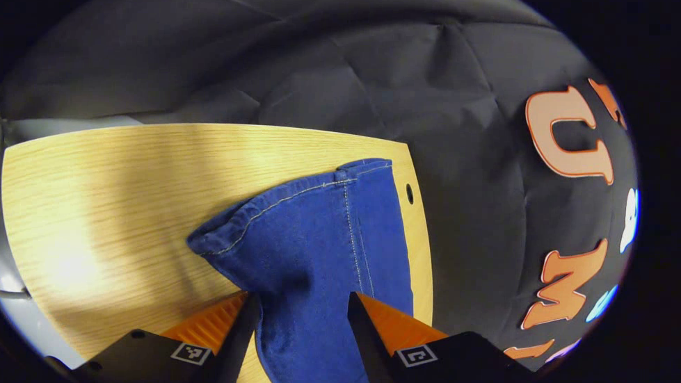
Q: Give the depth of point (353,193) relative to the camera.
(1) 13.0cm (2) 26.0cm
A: (2) 26.0cm
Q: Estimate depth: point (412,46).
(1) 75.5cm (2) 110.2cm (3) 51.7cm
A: (3) 51.7cm
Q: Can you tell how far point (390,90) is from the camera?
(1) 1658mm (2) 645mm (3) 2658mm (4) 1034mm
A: (2) 645mm
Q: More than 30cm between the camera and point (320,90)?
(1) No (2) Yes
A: (2) Yes
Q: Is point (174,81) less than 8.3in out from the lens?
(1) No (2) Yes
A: (1) No
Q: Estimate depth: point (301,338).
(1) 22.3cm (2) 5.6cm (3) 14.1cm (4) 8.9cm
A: (3) 14.1cm
